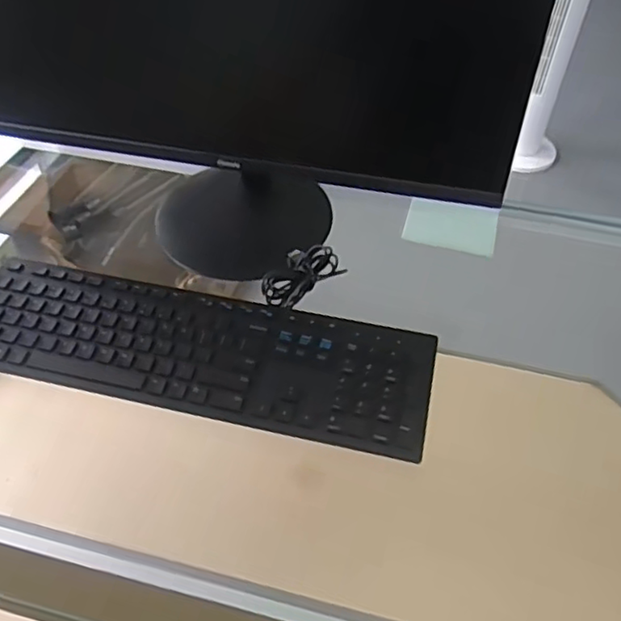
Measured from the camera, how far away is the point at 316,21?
44.08 inches

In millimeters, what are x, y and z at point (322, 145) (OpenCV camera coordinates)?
(25, -343, 1279)

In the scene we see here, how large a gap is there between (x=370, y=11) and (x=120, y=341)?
0.820 metres

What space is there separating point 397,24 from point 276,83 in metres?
0.253

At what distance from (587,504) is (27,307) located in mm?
728

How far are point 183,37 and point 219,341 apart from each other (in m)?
0.722

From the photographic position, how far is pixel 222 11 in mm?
1048

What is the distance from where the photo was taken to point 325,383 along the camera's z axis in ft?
1.740

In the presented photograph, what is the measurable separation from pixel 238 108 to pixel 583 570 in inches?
37.79

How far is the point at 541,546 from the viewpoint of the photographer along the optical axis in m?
0.836

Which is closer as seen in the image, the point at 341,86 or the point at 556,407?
the point at 556,407

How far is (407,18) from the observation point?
1091 mm

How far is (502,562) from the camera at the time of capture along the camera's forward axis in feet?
2.764

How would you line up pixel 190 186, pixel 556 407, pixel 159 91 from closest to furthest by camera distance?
pixel 190 186 < pixel 556 407 < pixel 159 91

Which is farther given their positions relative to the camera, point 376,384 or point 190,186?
point 190,186

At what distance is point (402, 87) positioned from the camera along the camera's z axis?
3.839 feet

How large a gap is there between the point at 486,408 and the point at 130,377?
0.504 meters

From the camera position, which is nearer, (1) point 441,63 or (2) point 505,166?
(2) point 505,166

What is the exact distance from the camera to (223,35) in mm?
1076

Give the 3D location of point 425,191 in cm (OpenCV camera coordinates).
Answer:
(11.3, -11.6, 60.3)

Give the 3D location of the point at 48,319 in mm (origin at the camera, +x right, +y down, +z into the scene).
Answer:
(-246, 8, 579)

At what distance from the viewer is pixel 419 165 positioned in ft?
4.176

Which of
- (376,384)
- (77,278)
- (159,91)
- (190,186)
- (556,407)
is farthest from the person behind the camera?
(159,91)
